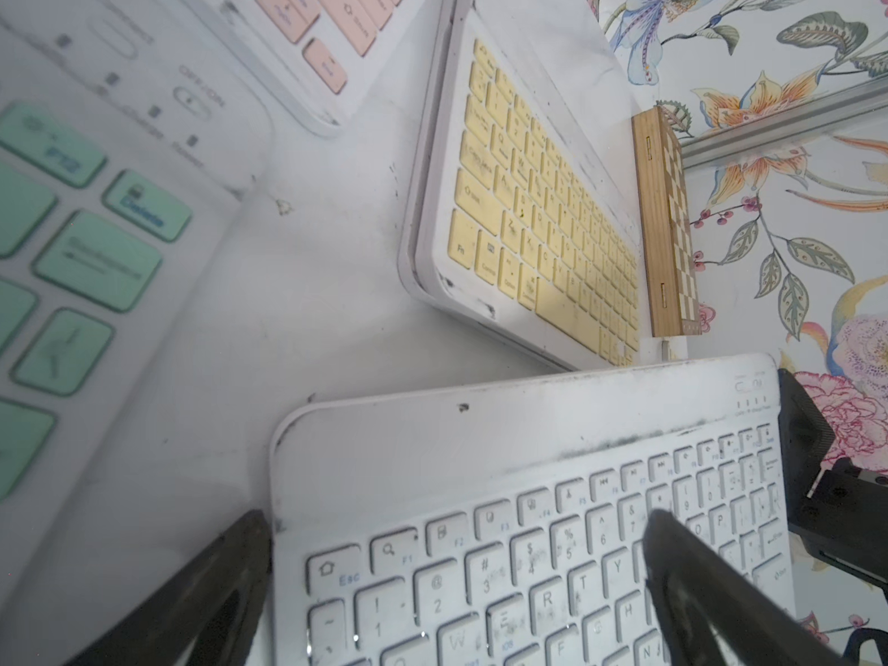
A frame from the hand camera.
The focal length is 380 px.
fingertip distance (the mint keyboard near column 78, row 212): 0.105 metres.
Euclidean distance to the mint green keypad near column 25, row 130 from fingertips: 0.119 metres.
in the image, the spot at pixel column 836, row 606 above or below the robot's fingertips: Below.
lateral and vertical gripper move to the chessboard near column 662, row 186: Right 0.221 metres and up 0.021 metres.
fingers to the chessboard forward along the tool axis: 0.369 metres.
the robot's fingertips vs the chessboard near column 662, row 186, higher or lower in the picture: Lower.
